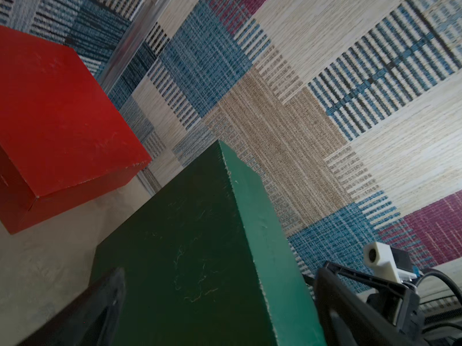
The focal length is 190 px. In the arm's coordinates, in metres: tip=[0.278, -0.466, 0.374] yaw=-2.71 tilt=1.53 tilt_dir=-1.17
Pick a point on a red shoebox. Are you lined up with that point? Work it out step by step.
Red shoebox: pixel (48, 148)
Going straight down, the gripper lands: below the image
Offset right in the image ≈ -0.167 m
Offset up in the image ≈ 0.222 m
Image right, in the arm's axes = (cos(yaw), sin(yaw)) = (cos(-2.71), sin(-2.71)) = (-0.908, -0.418)
Image up, in the arm's axes = (-sin(yaw), cos(yaw)) = (0.418, -0.908)
Move = offset right × image right + offset up × image up = -0.167 × (-0.908, -0.418) + 0.222 × (0.418, -0.908) = (0.244, -0.132) m
Goal = tip + move = (0.278, -0.466) + (0.244, -0.132) = (0.522, -0.598) m
Distance to move = √(0.244² + (-0.132)²) = 0.277 m
Lined up (within 0.02 m)? 0.277 ≥ 0.02, so no
